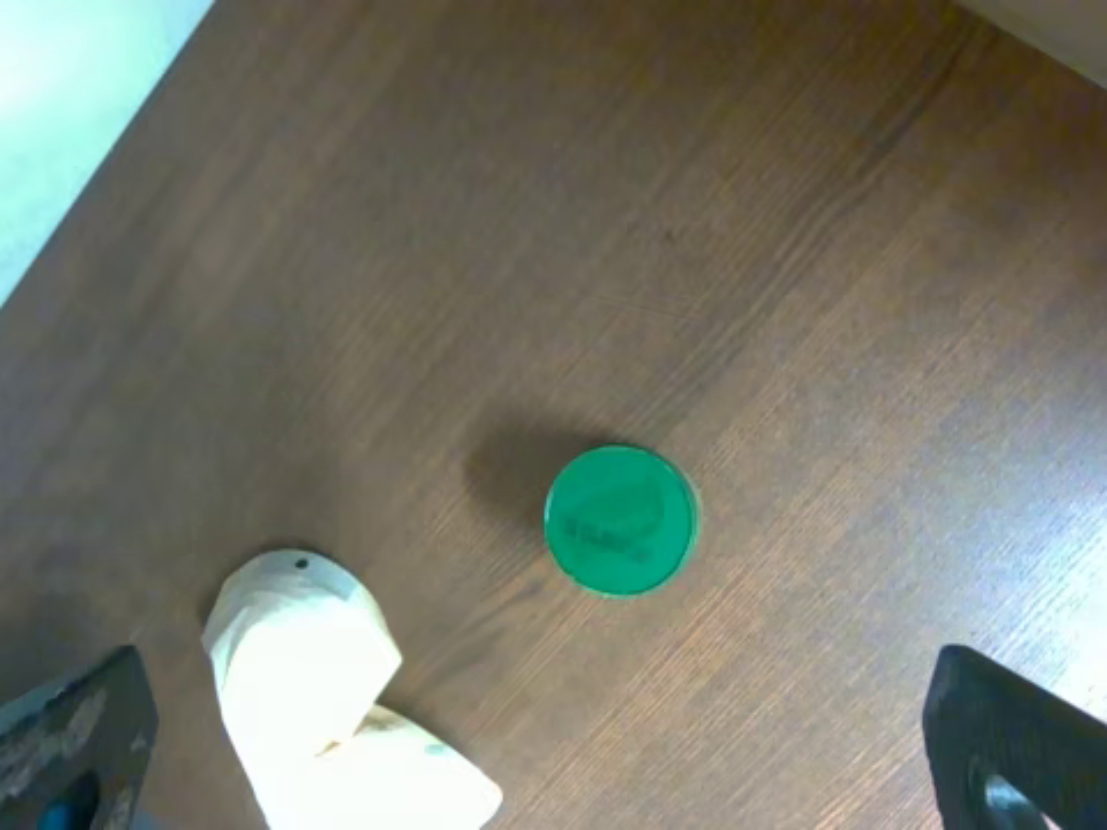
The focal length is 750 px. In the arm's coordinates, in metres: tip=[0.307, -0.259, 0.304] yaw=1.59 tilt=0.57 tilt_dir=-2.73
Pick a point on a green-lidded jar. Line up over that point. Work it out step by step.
Green-lidded jar: pixel (623, 508)
Going straight down, the gripper lands at: (680, 545)
Gap right in the picture ≈ -0.025 m
Gap up in the picture ≈ 0.015 m
Picture right, in the arm's axes = (cos(yaw), sin(yaw)) = (cos(1.59), sin(1.59)) = (-0.019, 1.000)
Picture up, in the arm's axes = (-sin(yaw), cos(yaw)) = (-1.000, -0.019)
Move = gap right * picture right + gap up * picture up = -0.025 * (-0.019, 1.000) + 0.015 * (-1.000, -0.019) = (-0.015, -0.025) m
New position = tip + move = (0.307, -0.259) + (-0.015, -0.025) = (0.292, -0.284) m
Distance to move = sqrt((-0.015)^2 + (-0.025)^2) = 0.029 m
Lined up to begin with (within 0.02 m)? 0.029 >= 0.02, so no
